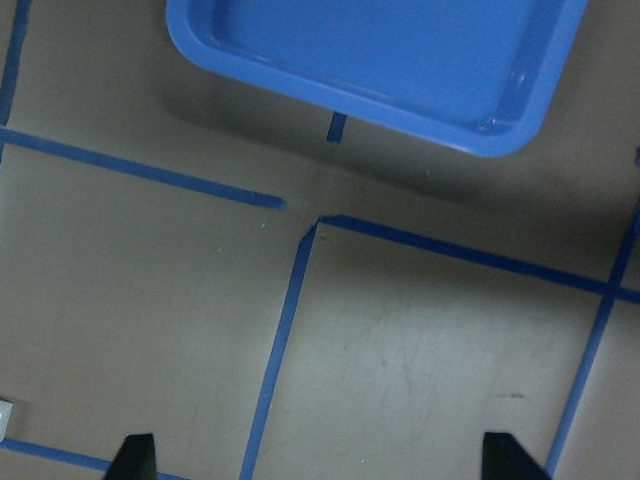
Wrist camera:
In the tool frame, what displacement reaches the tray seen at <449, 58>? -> Right by 4.4 in, up by 6.8 in, forward by 9.6 in
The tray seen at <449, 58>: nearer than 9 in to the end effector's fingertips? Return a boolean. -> False
